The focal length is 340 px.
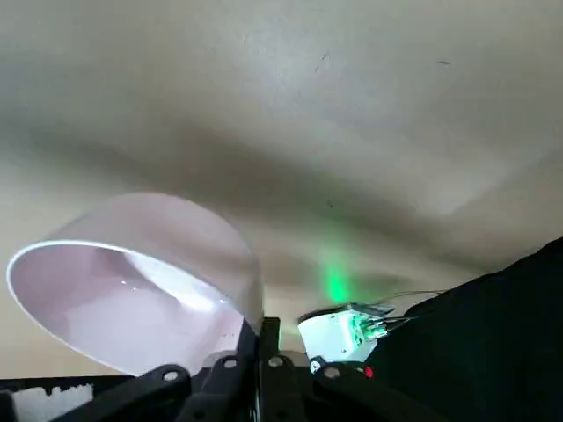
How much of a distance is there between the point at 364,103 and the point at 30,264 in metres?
0.27

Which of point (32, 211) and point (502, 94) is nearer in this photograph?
point (502, 94)

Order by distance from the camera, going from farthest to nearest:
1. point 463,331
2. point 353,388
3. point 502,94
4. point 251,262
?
point 463,331
point 502,94
point 251,262
point 353,388

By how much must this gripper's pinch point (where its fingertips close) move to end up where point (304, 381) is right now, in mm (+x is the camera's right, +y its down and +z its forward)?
(15, -2, -49)

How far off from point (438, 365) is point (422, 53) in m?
0.69

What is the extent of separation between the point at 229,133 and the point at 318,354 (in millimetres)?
618

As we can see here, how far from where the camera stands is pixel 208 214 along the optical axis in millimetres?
164

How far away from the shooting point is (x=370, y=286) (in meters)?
0.69

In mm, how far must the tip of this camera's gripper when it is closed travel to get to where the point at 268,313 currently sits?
624

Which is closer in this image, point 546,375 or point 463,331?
point 546,375

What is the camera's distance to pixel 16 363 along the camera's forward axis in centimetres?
83.1

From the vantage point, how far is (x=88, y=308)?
0.635 ft

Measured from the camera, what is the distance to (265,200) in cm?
41.0

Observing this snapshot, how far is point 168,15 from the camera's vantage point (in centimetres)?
22.7

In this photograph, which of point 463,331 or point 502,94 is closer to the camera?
point 502,94

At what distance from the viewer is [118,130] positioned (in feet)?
0.98

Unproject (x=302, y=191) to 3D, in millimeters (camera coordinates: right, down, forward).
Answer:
(23, -25, 404)

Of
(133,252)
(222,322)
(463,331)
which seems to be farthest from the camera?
(463,331)

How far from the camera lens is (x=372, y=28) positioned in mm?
252

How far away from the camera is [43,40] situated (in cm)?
22.9

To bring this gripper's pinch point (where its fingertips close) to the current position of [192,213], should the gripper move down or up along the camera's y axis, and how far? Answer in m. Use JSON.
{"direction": "up", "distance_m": 0.054}

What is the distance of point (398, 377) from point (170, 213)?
31.75 inches

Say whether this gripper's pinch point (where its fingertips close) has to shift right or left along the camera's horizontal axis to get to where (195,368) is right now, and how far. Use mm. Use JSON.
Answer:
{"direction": "left", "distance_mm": 44}

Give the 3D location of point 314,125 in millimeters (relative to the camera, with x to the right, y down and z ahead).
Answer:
(30, -83, 323)

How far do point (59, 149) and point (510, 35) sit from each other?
0.40 m

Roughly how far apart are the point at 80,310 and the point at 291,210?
11.07 inches

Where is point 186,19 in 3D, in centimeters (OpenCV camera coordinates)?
(-6.5, -13.2, 23.0)
